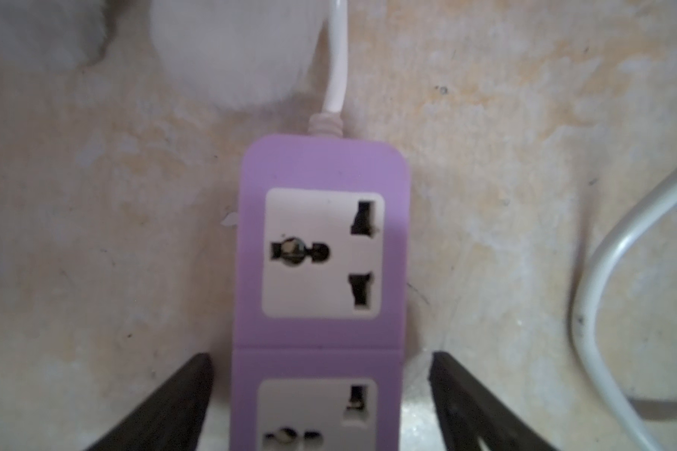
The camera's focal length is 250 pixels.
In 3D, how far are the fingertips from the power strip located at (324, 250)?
4.9 cm
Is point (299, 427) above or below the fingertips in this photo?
below
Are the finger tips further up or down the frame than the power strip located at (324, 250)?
down
